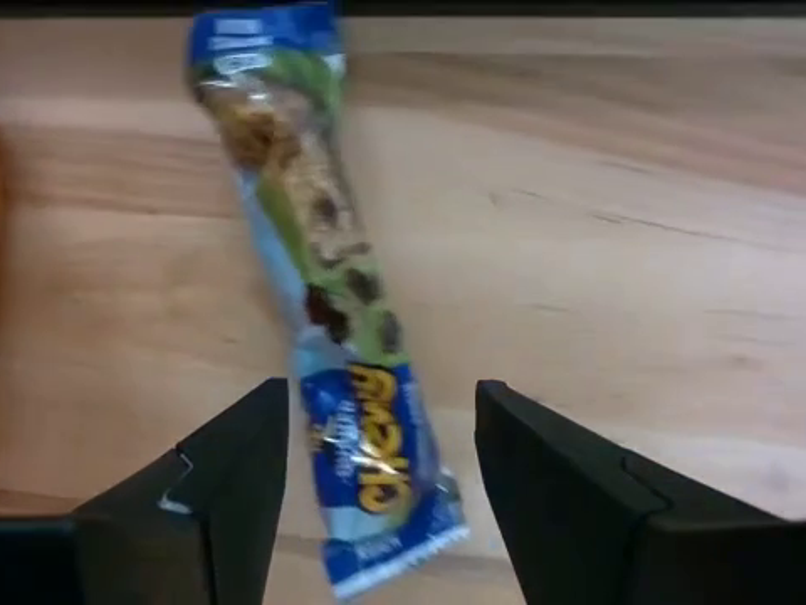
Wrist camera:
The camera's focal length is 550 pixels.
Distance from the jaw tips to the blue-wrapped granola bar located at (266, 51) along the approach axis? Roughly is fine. Something like 0.04 meters.
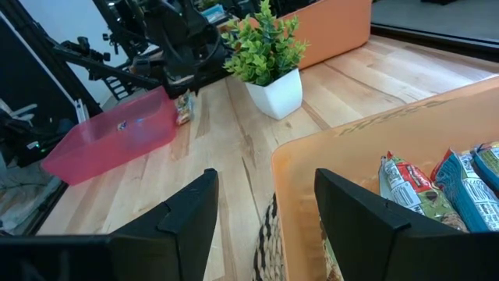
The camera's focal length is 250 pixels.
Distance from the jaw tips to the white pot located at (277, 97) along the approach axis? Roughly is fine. Something like 0.29 meters.
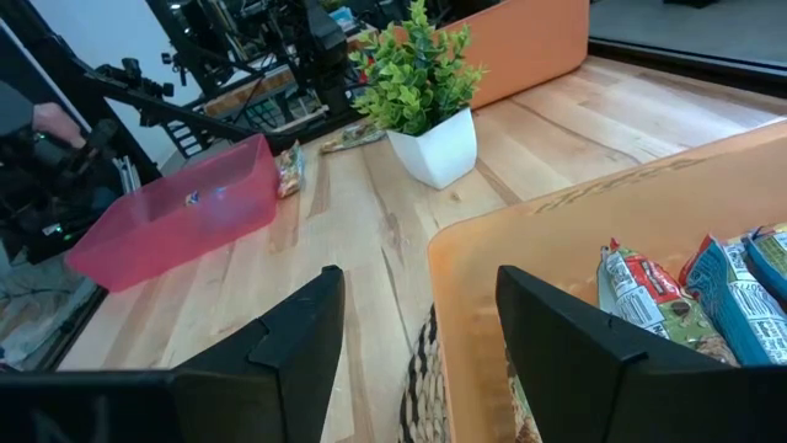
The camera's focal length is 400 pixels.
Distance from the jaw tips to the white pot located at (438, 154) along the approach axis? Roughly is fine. Something like 0.29 meters.
